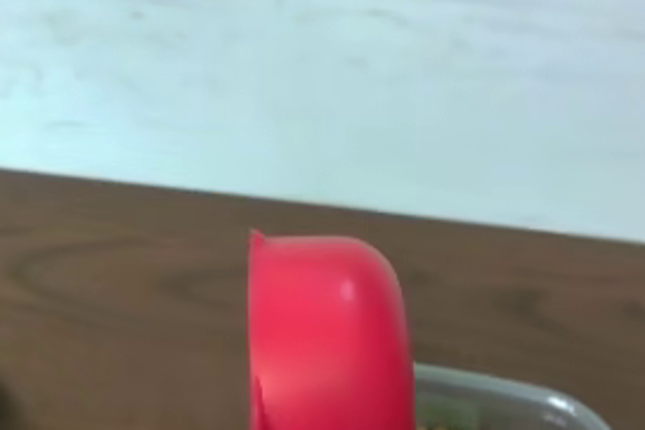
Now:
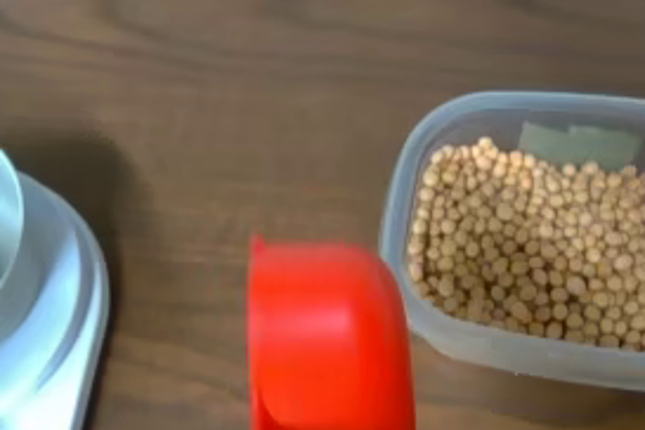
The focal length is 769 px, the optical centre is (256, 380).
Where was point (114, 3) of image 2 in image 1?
[24, 268]
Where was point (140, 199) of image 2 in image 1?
out of view
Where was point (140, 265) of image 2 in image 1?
out of view
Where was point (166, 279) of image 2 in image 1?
out of view
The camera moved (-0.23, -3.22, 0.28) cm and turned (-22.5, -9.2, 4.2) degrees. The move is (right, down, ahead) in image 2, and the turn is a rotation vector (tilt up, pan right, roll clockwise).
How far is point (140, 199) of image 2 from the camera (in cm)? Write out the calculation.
In image 1: out of view, so can't triangulate
Depth: about 41.8 cm
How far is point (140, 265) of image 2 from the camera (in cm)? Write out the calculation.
In image 1: out of view, so can't triangulate
Depth: about 40.5 cm
